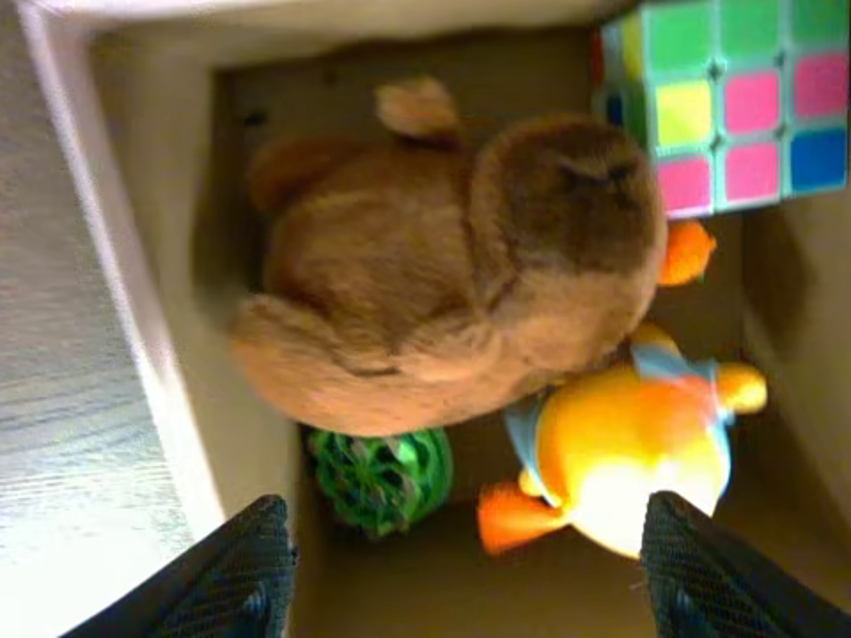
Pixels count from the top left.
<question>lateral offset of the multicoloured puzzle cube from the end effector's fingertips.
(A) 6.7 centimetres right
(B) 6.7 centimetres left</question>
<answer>(A) 6.7 centimetres right</answer>
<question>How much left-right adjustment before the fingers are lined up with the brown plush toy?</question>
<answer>0.3 centimetres left</answer>
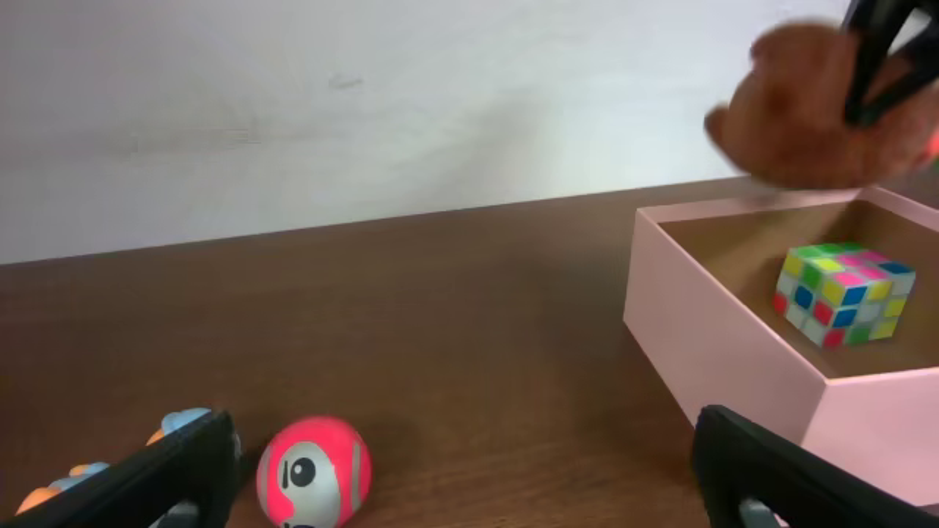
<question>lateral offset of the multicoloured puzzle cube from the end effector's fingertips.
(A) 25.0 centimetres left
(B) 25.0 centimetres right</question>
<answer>(B) 25.0 centimetres right</answer>
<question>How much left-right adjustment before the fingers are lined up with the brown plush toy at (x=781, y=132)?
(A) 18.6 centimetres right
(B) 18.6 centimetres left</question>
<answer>(A) 18.6 centimetres right</answer>
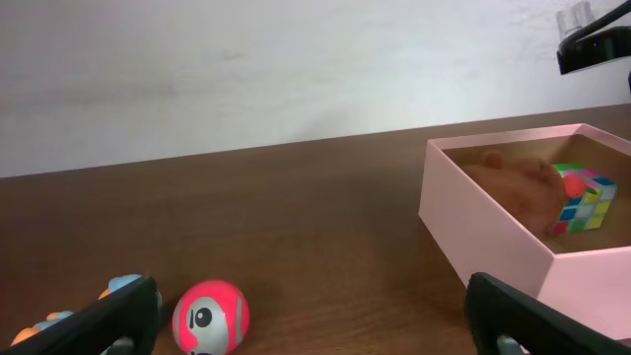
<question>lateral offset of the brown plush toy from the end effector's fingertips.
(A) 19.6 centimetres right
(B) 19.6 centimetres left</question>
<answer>(A) 19.6 centimetres right</answer>
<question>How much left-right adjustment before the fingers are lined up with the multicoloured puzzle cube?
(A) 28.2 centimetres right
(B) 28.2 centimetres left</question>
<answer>(A) 28.2 centimetres right</answer>
